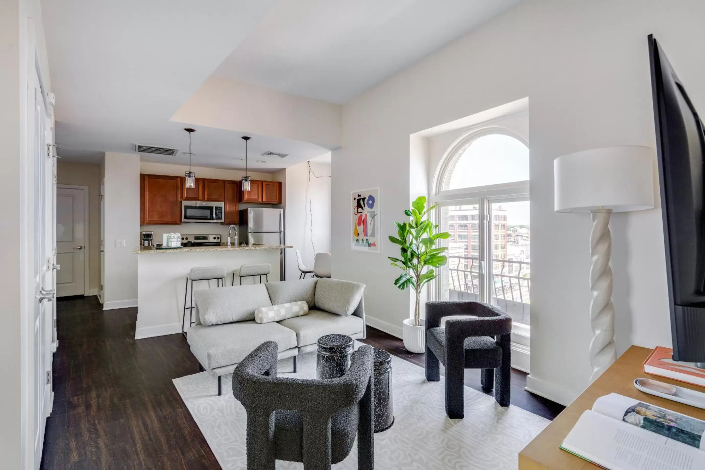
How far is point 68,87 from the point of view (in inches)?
113

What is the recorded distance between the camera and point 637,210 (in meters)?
2.09

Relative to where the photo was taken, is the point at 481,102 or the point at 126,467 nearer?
the point at 126,467

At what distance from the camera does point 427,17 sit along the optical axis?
288 centimetres

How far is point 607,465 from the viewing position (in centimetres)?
80

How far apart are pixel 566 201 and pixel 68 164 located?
24.4ft

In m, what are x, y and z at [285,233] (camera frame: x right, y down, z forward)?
(-1.31, -0.02, 6.85)

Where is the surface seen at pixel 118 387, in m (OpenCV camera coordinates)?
(-1.87, 1.22, 2.78)

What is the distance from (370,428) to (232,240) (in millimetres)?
6146

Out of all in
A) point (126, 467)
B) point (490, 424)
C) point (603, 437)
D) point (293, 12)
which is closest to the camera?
point (603, 437)

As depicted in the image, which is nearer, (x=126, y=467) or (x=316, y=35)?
(x=126, y=467)

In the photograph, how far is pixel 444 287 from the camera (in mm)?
3885

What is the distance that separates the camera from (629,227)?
215 cm

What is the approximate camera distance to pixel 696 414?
1031mm

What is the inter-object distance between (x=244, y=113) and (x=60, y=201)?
13.9 feet

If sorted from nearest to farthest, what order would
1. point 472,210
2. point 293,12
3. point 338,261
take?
point 293,12, point 472,210, point 338,261

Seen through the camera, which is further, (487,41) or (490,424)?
(487,41)

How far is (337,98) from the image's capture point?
463 cm

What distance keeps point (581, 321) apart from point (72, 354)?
4531 mm

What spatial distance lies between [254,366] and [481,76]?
2904 millimetres

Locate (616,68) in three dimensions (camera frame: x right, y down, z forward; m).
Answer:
(1.66, -1.05, 2.19)

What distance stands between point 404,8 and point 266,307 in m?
2.78

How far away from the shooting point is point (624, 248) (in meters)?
2.18
